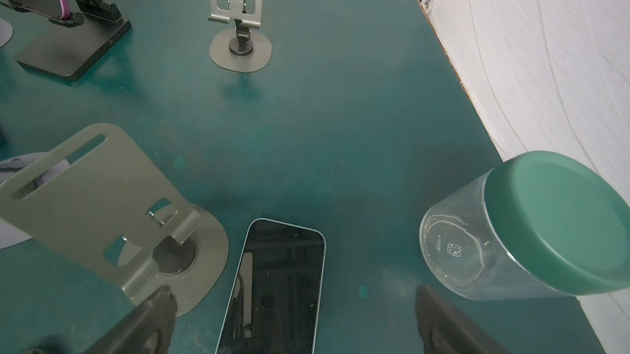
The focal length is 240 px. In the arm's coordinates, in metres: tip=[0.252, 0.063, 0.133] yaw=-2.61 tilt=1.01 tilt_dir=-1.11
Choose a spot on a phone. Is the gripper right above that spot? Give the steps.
Phone: at (270, 321)
Going straight down, the gripper lands at: (274, 309)
Error right in the image ≈ -0.003 m
Error up in the image ≈ -0.009 m
Image right, in the arm's axes = (cos(yaw), sin(yaw)) = (cos(-2.61), sin(-2.61)) = (-0.862, -0.507)
Image up, in the arm's axes = (-sin(yaw), cos(yaw)) = (0.507, -0.862)
Move = error right * image right + error up * image up = -0.003 * (-0.862, -0.507) + (-0.009) * (0.507, -0.862) = (-0.002, 0.009) m
Goal = tip + move = (0.252, 0.063) + (-0.002, 0.009) = (0.250, 0.072) m
Length of the move = sqrt((-0.002)^2 + 0.009^2) = 0.009 m
Lined up (within 0.02 m)? 0.009 < 0.02, so yes
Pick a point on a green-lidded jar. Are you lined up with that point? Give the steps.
Green-lidded jar: at (531, 233)
Going straight down, the gripper lands at: (274, 309)
Error right in the image ≈ 0.139 m
Error up in the image ≈ 0.032 m
Image right, in the arm's axes = (cos(yaw), sin(yaw)) = (cos(-2.61), sin(-2.61)) = (-0.862, -0.507)
Image up, in the arm's axes = (-sin(yaw), cos(yaw)) = (0.507, -0.862)
Move = error right * image right + error up * image up = 0.139 * (-0.862, -0.507) + 0.032 * (0.507, -0.862) = (-0.104, -0.098) m
Goal = tip + move = (0.252, 0.063) + (-0.104, -0.098) = (0.148, -0.035) m
Length of the move = sqrt((-0.104)^2 + (-0.098)^2) = 0.143 m
Lined up (within 0.02 m)? 0.143 >= 0.02, so no
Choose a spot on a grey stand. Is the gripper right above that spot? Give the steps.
Grey stand: at (89, 211)
Going straight down, the gripper lands at: (274, 309)
Error right in the image ≈ -0.102 m
Error up in the image ≈ 0.039 m
Image right, in the arm's axes = (cos(yaw), sin(yaw)) = (cos(-2.61), sin(-2.61)) = (-0.862, -0.507)
Image up, in the arm's axes = (-sin(yaw), cos(yaw)) = (0.507, -0.862)
Move = error right * image right + error up * image up = -0.102 * (-0.862, -0.507) + 0.039 * (0.507, -0.862) = (0.108, 0.018) m
Goal = tip + move = (0.252, 0.063) + (0.108, 0.018) = (0.360, 0.081) m
Length of the move = sqrt(0.108^2 + 0.018^2) = 0.109 m
Lined up (within 0.02 m)? 0.109 >= 0.02, so no
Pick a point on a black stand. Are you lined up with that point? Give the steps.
Black stand: at (63, 53)
Going straight down, the gripper lands at: (274, 309)
Error right in the image ≈ -0.259 m
Error up in the image ≈ 0.246 m
Image right, in the arm's axes = (cos(yaw), sin(yaw)) = (cos(-2.61), sin(-2.61)) = (-0.862, -0.507)
Image up, in the arm's axes = (-sin(yaw), cos(yaw)) = (0.507, -0.862)
Move = error right * image right + error up * image up = -0.259 * (-0.862, -0.507) + 0.246 * (0.507, -0.862) = (0.348, -0.081) m
Goal = tip + move = (0.252, 0.063) + (0.348, -0.081) = (0.600, -0.018) m
Length of the move = sqrt(0.348^2 + (-0.081)^2) = 0.357 m
Lined up (within 0.02 m)? 0.357 >= 0.02, so no
